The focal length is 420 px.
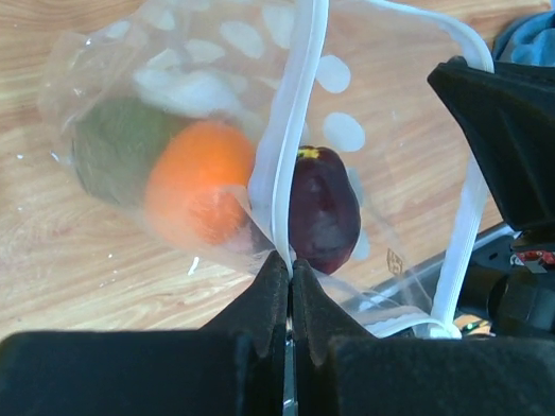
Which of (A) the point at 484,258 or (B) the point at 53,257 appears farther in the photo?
(A) the point at 484,258

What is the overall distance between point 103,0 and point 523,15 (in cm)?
49.9

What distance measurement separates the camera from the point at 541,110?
145 mm

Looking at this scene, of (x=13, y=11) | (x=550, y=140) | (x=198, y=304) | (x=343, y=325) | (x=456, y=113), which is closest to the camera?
(x=343, y=325)

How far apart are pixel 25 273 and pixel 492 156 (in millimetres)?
340

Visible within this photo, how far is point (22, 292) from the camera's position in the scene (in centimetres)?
33.3

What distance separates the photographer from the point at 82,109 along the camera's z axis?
32.5cm

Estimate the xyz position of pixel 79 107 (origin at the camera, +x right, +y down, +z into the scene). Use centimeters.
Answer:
(-15.4, -7.8, 32.7)

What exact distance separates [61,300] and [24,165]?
0.370 ft

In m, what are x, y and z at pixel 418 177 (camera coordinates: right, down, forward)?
(0.165, -0.035, 0.479)

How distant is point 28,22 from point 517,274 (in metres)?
0.50

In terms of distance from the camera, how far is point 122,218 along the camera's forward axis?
0.36m

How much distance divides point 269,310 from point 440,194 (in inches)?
17.80

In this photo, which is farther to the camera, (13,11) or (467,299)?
(467,299)

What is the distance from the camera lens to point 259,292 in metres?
0.11

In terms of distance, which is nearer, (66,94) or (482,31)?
(66,94)

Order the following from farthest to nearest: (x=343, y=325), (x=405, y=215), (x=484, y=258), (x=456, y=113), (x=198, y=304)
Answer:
(x=484, y=258)
(x=405, y=215)
(x=198, y=304)
(x=456, y=113)
(x=343, y=325)

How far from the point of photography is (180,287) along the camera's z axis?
38.3 centimetres

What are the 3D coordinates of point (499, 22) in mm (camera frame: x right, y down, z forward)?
(276, -231, 505)

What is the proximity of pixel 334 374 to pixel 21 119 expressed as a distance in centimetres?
35.9

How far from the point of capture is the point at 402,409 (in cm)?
3.0

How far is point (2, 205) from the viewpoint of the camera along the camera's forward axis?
0.32m

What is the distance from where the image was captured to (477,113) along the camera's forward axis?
17.3 centimetres
